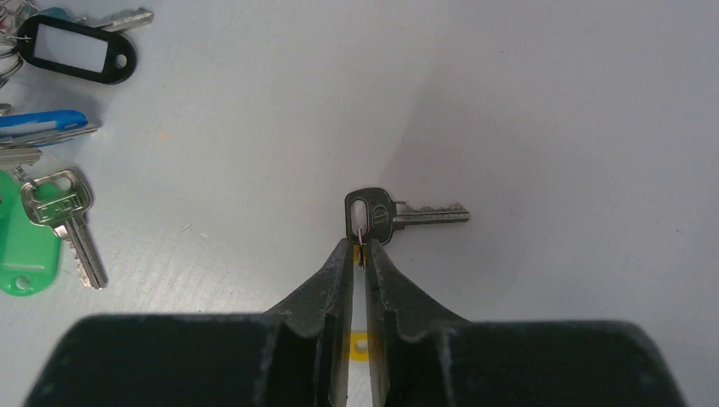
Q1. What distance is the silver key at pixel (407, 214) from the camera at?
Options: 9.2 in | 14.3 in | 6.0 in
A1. 6.0 in

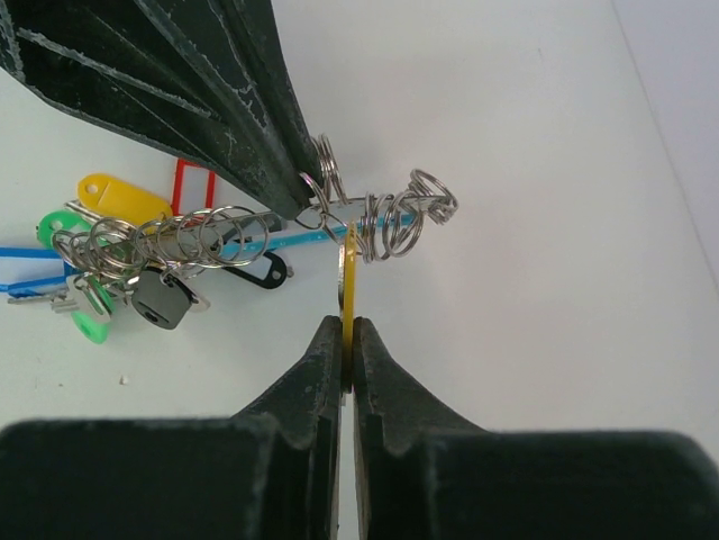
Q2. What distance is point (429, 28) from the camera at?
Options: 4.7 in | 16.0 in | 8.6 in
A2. 16.0 in

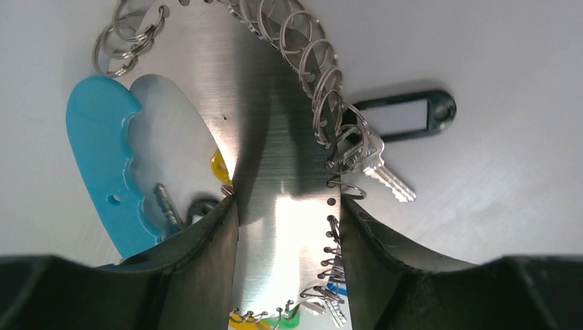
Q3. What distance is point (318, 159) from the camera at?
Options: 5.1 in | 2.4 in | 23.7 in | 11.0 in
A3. 5.1 in

